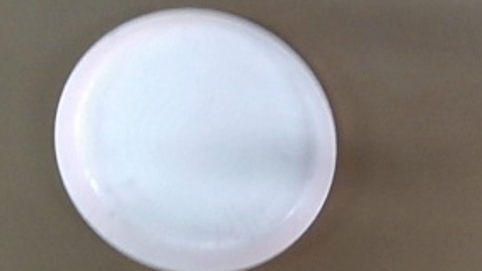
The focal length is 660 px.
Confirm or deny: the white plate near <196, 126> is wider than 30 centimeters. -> Nope
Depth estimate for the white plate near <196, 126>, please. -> 45.0 centimeters
